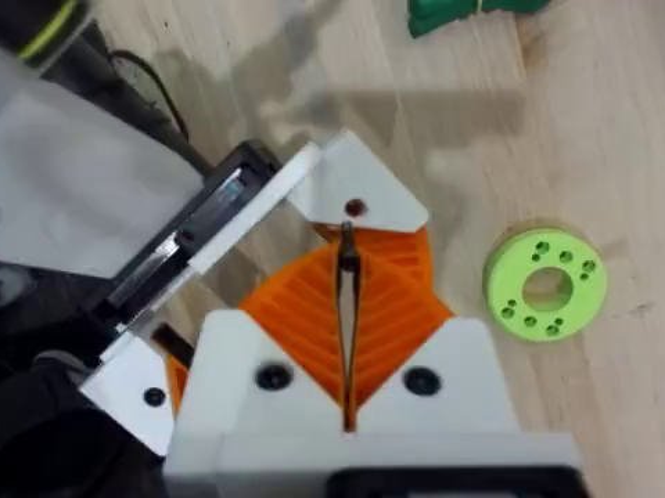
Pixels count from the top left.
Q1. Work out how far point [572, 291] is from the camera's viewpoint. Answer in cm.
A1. That's 37.0 centimetres.

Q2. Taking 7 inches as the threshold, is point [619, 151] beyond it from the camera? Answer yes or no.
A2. yes

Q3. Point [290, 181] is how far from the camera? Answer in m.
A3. Somewhere near 0.190 metres.

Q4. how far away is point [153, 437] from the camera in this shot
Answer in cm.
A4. About 22.7 centimetres.

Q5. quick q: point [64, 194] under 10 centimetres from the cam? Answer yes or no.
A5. no

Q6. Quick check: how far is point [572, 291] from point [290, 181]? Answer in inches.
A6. Just about 10.6 inches.

